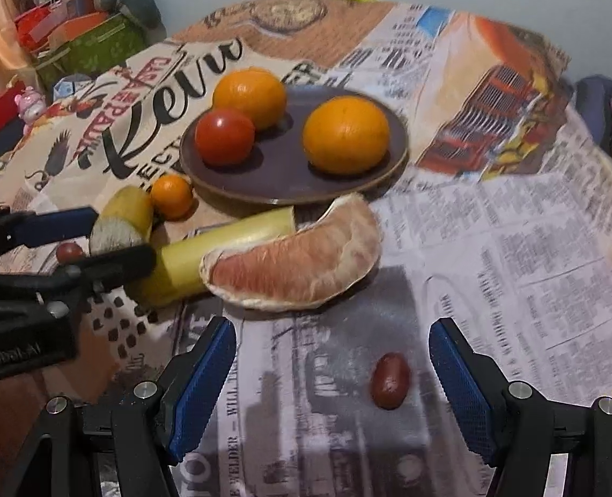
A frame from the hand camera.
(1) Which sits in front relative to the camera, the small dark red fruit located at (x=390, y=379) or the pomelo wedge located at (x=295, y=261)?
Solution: the small dark red fruit
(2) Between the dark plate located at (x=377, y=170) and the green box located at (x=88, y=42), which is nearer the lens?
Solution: the dark plate
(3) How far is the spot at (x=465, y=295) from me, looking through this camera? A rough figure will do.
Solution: 18 cm
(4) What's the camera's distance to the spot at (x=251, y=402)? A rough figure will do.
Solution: 15 cm
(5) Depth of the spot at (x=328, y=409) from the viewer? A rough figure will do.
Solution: 15 cm
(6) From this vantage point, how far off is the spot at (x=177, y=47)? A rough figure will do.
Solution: 44 cm
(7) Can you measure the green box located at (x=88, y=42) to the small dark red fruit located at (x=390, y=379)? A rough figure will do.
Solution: 160 cm
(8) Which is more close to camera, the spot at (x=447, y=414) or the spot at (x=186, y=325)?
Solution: the spot at (x=447, y=414)
